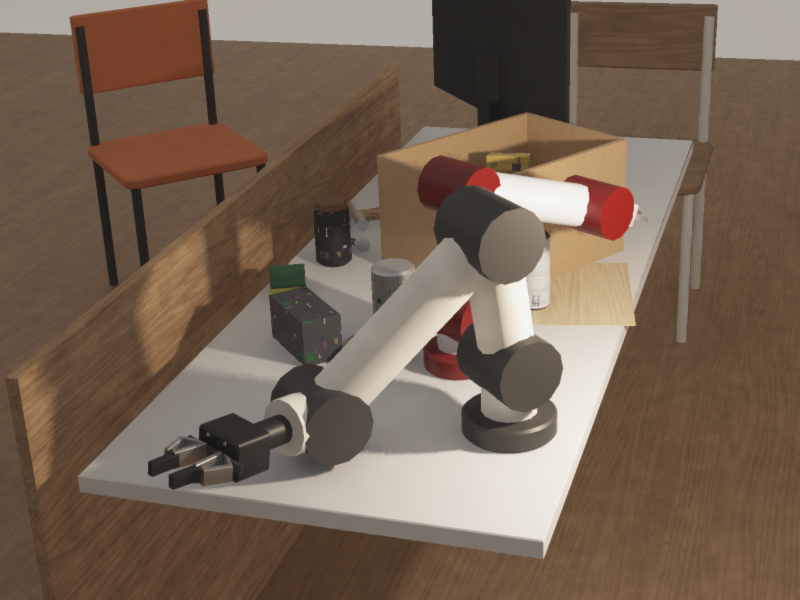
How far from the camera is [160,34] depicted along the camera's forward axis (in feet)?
13.402

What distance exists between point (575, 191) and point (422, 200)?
241 mm

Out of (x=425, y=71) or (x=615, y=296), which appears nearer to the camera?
(x=615, y=296)

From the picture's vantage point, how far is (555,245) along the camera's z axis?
96.22 inches

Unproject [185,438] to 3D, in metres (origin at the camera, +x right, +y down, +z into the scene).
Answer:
(-0.280, 0.181, 1.772)

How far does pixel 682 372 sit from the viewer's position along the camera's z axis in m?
3.589

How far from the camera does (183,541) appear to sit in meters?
2.397

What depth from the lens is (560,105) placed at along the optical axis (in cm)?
266.0

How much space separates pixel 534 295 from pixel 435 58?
1013 mm

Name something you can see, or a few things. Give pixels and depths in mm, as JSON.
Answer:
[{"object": "monitor", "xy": [504, 56], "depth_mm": 2837}, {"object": "jar", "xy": [332, 230], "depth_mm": 2521}]

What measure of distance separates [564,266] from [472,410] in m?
0.603

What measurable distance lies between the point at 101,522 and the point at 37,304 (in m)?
2.189

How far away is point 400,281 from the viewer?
7.343ft

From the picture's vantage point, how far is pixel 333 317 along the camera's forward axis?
7.110 ft

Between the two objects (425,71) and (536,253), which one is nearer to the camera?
(536,253)

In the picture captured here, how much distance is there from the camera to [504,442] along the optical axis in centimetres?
189.5

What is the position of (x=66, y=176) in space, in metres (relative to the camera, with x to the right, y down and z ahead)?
(-1.306, -0.484, 5.309)

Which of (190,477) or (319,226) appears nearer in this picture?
(190,477)
